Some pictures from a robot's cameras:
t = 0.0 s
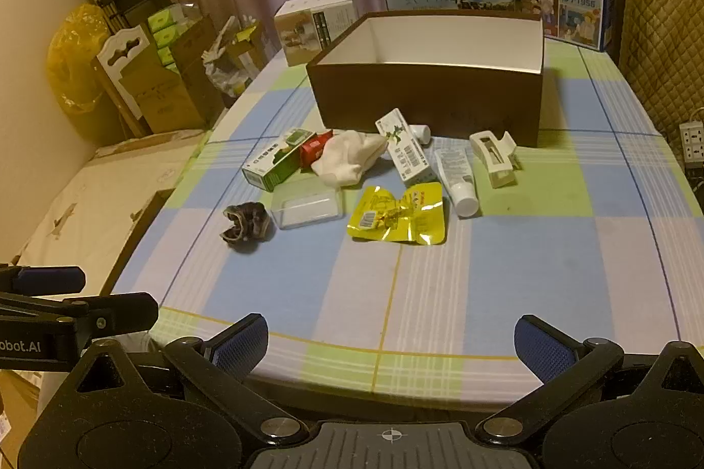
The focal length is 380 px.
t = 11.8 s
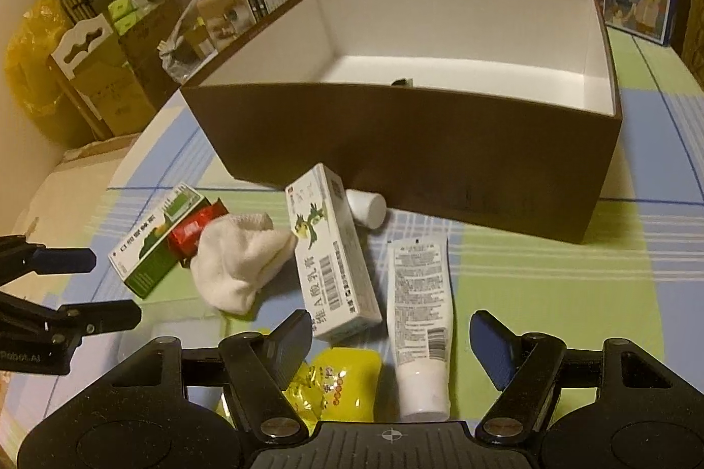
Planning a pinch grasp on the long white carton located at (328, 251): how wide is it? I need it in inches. 1.8
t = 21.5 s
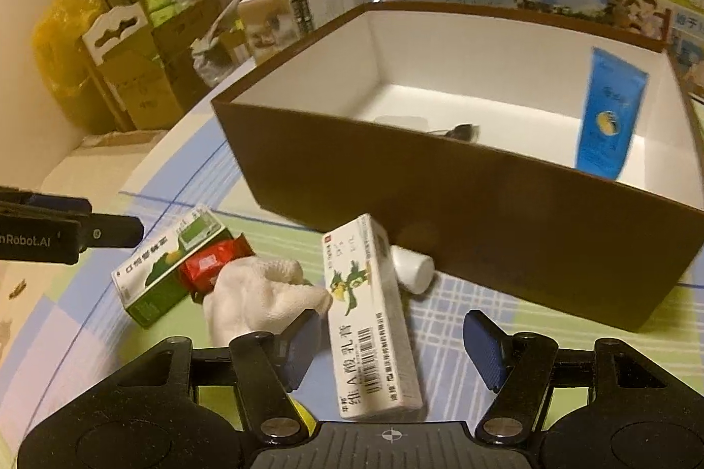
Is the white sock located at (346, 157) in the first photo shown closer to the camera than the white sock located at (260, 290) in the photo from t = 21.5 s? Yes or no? No
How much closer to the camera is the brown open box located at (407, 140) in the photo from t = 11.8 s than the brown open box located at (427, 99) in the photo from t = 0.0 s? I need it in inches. 10.2
